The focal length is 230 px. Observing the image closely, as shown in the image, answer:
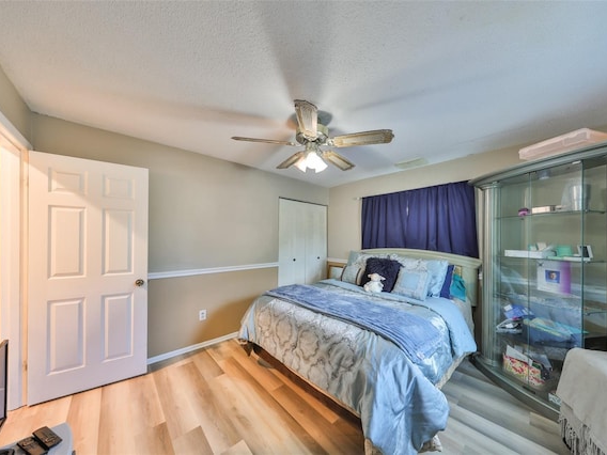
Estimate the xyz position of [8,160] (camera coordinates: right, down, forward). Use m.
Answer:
(-2.21, -0.50, 1.75)

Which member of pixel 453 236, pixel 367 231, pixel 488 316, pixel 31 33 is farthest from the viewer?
pixel 367 231

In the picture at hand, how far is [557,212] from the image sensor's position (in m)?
1.87

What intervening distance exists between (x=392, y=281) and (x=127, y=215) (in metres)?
2.80

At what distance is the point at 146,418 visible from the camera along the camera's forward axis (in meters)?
1.71

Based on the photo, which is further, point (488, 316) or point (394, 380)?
point (488, 316)

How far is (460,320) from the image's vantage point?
215 cm

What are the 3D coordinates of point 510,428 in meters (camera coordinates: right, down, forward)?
(1.44, 1.40, 1.62)

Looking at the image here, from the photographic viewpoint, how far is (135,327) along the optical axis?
2186 mm

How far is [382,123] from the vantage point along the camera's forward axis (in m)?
2.01

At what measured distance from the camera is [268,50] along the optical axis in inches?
48.8

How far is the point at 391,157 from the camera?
2834 mm

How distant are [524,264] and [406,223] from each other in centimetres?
137

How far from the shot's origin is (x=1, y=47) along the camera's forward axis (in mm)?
1235

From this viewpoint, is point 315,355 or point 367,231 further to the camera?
point 367,231

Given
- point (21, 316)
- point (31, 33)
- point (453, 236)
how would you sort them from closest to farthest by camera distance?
point (31, 33) → point (21, 316) → point (453, 236)

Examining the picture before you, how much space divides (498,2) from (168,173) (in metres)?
2.85

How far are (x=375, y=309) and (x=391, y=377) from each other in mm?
708

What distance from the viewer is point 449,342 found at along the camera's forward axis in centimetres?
193

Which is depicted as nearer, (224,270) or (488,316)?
(488,316)

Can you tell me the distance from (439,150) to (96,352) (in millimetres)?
3880

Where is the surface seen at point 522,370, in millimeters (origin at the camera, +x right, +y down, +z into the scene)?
(1891, 1232, 2004)

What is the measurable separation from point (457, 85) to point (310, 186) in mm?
2776
